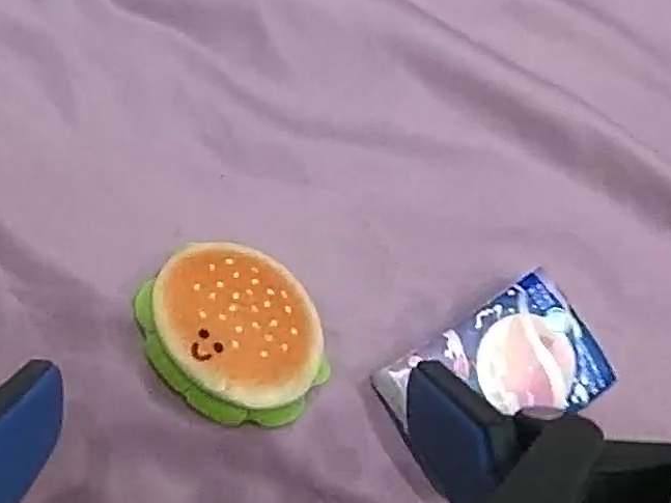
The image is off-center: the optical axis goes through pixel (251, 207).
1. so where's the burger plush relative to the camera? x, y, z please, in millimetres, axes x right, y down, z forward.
(-1, 42, 230)
